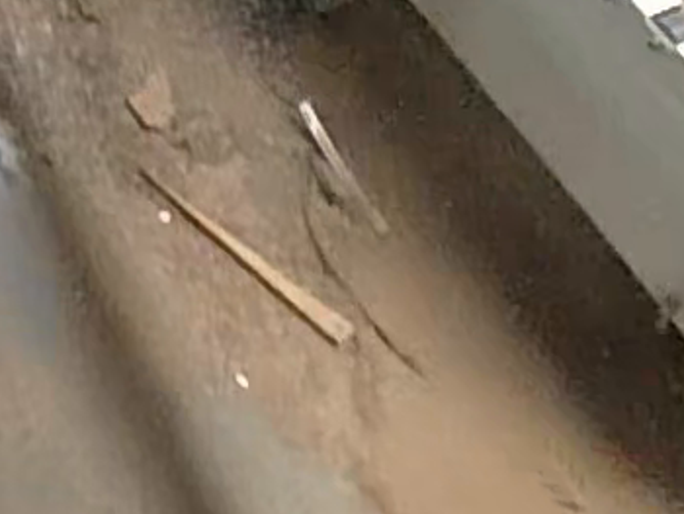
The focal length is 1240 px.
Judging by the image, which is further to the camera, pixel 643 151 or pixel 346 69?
pixel 346 69

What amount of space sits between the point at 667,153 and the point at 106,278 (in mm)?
807

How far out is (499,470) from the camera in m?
1.660

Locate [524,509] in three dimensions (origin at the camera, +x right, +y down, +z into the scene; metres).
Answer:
(0.235, 0.326, 1.627)

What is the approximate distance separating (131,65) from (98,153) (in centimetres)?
15.8

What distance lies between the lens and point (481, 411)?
1.710 m

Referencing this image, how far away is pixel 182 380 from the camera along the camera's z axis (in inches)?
67.52

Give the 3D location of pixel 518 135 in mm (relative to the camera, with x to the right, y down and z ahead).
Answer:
(263, -182, 1887)

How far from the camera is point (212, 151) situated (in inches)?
74.88

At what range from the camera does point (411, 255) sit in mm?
1837

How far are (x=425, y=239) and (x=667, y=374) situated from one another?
0.398 m

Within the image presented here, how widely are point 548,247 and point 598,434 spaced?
0.921ft

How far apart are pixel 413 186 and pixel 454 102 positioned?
14.5cm

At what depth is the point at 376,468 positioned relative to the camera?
5.434 ft

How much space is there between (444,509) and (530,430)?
16.7 cm

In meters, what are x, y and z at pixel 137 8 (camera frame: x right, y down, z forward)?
(-0.343, -0.417, 2.066)

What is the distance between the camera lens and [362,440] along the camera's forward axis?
168.0 cm

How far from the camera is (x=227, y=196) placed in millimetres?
1874

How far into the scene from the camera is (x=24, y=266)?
70.72 inches

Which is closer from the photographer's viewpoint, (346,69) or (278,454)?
(278,454)
